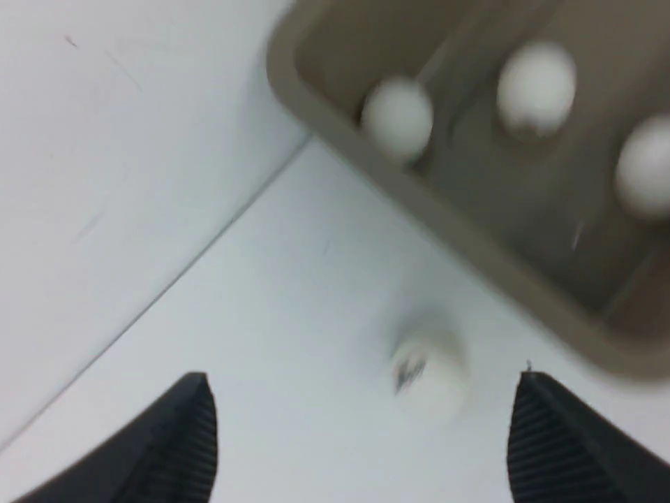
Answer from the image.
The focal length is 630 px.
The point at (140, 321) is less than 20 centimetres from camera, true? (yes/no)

no

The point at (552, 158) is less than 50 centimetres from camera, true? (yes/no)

yes

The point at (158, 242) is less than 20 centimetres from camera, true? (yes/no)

no

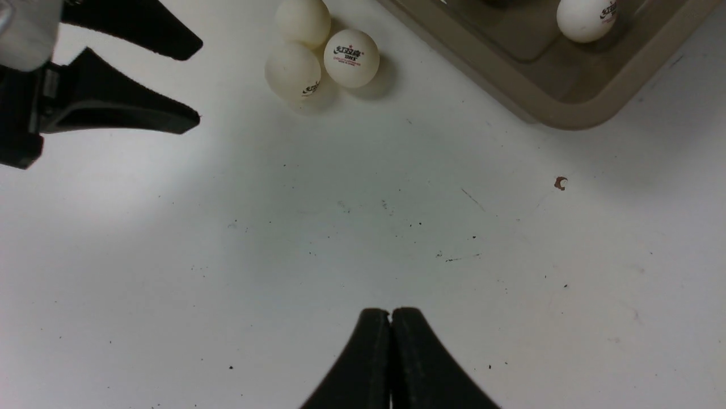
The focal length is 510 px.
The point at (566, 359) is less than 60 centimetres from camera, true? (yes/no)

yes

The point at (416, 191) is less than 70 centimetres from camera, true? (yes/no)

yes

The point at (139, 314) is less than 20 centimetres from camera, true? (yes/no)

no

